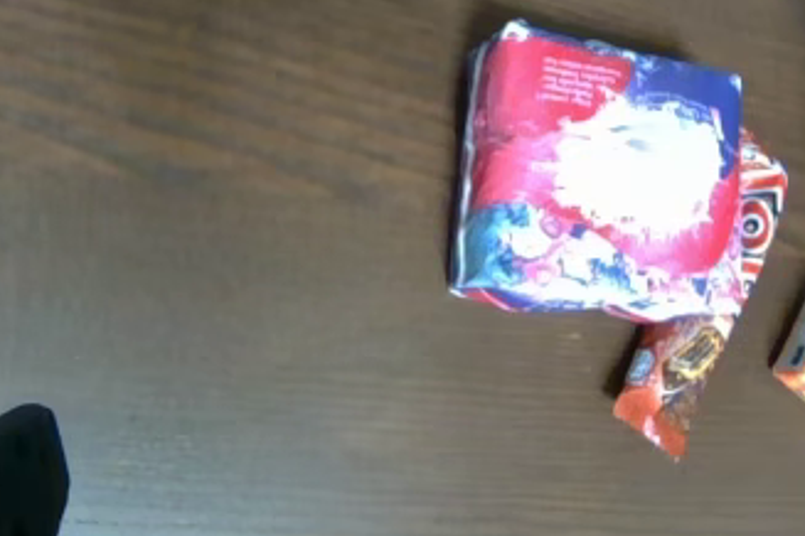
Ignoring sideways offset, the red snack packet located at column 683, row 342 is ahead of the fingertips along the gripper's pointing direction by 24.1 centimetres.
To grasp the red snack packet located at column 683, row 342, the jaws have to slide right.
